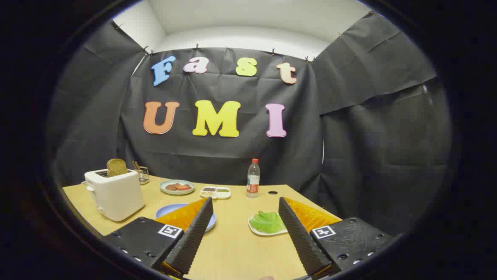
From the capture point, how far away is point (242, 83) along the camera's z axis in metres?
1.081

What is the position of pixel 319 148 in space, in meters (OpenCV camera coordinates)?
(0.627, 0.092, 1.081)

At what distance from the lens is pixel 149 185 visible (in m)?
0.596

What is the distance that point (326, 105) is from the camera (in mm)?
1031

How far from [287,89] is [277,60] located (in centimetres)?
40.6

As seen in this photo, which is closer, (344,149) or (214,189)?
(214,189)

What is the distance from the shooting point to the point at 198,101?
1012 millimetres

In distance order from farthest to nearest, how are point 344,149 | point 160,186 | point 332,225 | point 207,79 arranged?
point 207,79
point 344,149
point 160,186
point 332,225

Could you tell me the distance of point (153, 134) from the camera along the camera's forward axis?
90.0 cm

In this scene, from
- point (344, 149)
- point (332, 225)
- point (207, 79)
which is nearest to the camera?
point (332, 225)

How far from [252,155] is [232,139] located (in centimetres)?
21.2

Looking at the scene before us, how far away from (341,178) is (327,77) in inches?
39.77

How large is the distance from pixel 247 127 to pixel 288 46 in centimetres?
119.4

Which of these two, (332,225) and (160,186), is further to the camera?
(160,186)

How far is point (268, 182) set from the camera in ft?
3.450

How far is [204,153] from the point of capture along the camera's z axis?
3.212 ft

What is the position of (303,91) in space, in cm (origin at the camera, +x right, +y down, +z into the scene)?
(51.8, -51.8, 112.8)

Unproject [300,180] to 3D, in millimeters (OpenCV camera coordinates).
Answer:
(443, 405, 1059)

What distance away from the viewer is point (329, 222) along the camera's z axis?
0.072 metres

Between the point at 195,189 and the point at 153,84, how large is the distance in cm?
110.9

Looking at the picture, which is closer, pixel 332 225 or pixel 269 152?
pixel 332 225

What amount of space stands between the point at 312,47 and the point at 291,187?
1.770 metres

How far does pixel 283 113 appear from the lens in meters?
1.097
